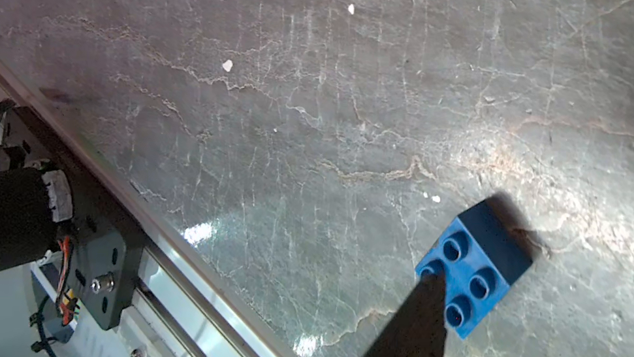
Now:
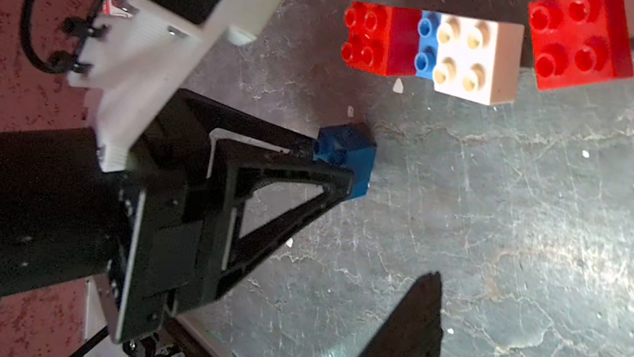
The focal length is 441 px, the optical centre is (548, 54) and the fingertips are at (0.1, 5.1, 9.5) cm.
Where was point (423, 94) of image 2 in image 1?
out of view
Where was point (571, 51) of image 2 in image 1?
out of view
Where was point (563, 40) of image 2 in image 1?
out of view
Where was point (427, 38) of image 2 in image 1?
out of view
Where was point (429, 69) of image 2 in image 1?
out of view
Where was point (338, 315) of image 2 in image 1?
[283, 160]
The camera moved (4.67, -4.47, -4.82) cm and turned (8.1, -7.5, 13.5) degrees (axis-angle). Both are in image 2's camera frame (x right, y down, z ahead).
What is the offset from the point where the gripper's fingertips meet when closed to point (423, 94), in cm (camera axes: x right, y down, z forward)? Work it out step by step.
In image 1: out of view, so can't triangulate
Estimated depth ≈ 25.1 cm
Right of the camera = (x − centre x) × depth ÷ focal length = (423 − 548) × 25.1 ÷ 441 = -7.1 cm
Down from the camera = (y − centre y) × depth ÷ focal length = (94 − 54) × 25.1 ÷ 441 = 2.3 cm
Offset = (right, down, depth) − fingertips = (-7.1, 2.3, 25.1) − (0.1, 5.1, 9.5) = (-7.2, -2.8, 15.6) cm
Is that point where the fingertips would close? no
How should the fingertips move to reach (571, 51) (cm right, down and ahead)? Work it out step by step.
In image 1: out of view, so can't triangulate
Estimated depth ≈ 15.6 cm
Right of the camera = (x − centre x) × depth ÷ focal length = (571 − 548) × 15.6 ÷ 441 = 0.8 cm
Down from the camera = (y − centre y) × depth ÷ focal length = (51 − 54) × 15.6 ÷ 441 = -0.1 cm
Offset = (right, down, depth) − fingertips = (0.8, -0.1, 15.6) − (0.1, 5.1, 9.5) = (0.7, -5.2, 6.1) cm
Is that point where the fingertips would close? no
